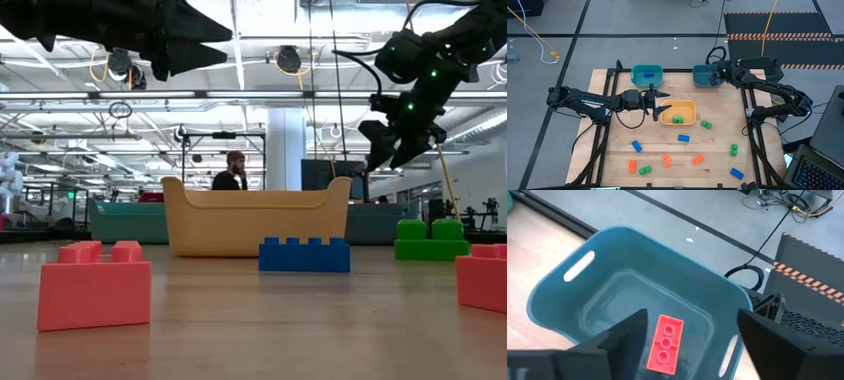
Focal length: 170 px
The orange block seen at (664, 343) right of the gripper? nope
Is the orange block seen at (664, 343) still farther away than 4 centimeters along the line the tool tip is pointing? yep
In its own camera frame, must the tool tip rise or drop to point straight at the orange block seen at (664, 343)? down
